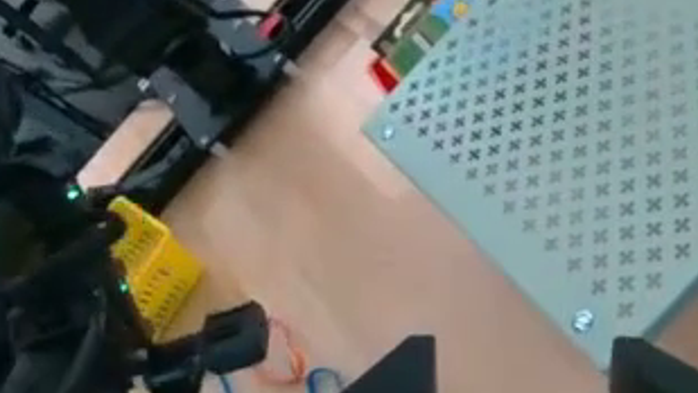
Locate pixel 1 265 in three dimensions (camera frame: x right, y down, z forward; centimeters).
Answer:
(-14.6, 3.0, 33.7)

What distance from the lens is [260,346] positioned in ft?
1.38

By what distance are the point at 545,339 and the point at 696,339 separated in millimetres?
93

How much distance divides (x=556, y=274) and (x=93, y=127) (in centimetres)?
201.3

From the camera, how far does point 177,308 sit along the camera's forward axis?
0.67 metres

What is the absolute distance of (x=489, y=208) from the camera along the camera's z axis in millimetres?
340

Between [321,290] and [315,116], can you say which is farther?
[315,116]

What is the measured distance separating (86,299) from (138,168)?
429 mm

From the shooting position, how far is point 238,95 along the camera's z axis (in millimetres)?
756

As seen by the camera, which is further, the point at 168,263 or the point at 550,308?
the point at 168,263

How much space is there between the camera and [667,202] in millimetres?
283

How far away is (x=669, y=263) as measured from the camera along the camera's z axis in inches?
10.62

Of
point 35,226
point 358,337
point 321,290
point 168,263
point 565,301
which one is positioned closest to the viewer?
point 565,301

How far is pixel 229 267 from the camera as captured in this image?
668 millimetres

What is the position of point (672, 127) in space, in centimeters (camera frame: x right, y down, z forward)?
(13.8, -3.0, 29.9)

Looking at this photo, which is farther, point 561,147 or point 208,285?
point 208,285

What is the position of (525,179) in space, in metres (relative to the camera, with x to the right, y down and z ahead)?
(0.082, -0.008, 0.335)

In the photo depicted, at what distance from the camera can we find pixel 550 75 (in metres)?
0.36

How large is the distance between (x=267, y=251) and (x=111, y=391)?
0.27 m

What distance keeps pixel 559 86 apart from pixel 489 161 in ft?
0.16

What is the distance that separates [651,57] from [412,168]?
0.13m

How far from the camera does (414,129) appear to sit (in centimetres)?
39.9

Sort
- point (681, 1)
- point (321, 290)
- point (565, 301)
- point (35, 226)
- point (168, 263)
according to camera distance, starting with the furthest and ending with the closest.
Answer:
point (168, 263) > point (321, 290) > point (35, 226) > point (681, 1) > point (565, 301)
